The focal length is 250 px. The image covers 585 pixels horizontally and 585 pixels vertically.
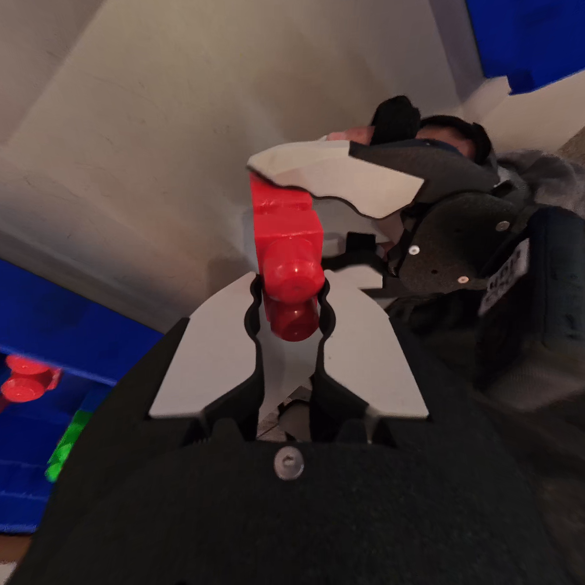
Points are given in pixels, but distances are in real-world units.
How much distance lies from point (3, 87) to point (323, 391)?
30.0cm

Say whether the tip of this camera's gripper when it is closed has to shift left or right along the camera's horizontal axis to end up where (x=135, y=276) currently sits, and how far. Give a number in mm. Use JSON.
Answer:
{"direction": "left", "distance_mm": 167}

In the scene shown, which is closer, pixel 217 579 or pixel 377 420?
pixel 217 579

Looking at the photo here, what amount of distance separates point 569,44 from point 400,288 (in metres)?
0.238

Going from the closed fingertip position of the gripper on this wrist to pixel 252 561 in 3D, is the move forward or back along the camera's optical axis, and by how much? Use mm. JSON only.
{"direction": "back", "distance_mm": 105}

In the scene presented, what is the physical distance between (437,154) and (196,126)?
204 millimetres

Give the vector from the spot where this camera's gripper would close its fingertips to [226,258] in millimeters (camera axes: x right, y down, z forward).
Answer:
(-75, -30, 138)

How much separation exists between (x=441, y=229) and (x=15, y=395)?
33.9cm

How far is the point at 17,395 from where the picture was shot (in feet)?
0.666

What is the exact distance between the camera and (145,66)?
0.193 m

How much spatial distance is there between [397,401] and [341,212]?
0.264 m

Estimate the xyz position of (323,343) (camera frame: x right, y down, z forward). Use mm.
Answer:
(10, 17, 81)

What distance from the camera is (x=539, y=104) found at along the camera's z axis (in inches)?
11.89

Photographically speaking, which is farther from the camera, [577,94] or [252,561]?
[577,94]

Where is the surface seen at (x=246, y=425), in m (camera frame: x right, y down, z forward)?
(-0.076, 0.221, 0.406)

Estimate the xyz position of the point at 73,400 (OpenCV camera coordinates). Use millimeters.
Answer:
(-273, 135, 307)

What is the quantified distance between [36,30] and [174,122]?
0.092 metres

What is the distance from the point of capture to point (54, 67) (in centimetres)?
18.0

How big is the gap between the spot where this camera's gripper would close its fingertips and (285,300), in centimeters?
3.8

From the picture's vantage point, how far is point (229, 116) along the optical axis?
0.729 ft

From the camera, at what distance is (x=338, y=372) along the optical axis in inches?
2.83

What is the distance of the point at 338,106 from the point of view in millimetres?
243

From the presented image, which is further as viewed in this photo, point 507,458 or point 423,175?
point 423,175

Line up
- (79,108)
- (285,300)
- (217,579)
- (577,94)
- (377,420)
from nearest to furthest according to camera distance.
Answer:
(217,579)
(377,420)
(285,300)
(79,108)
(577,94)

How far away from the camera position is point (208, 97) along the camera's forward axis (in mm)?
212

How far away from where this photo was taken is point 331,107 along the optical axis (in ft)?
0.792

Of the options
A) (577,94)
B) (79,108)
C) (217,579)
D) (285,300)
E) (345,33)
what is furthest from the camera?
(577,94)
